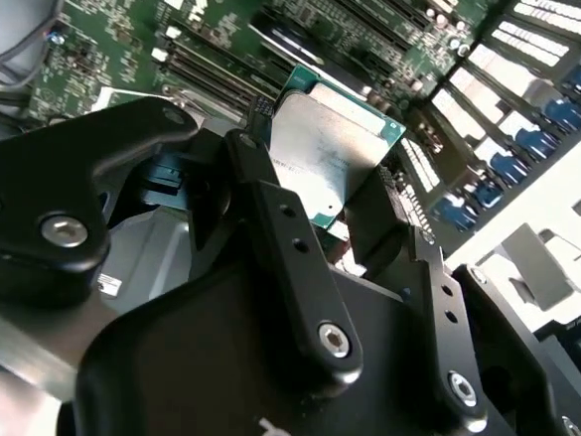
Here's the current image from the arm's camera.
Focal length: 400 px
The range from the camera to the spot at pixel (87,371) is six centimetres.
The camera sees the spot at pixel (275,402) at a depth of six centimetres.
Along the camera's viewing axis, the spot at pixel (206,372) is six centimetres out.
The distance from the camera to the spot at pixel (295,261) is eight centimetres.
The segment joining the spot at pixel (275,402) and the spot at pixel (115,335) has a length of three centimetres.
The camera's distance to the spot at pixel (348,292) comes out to nine centimetres.
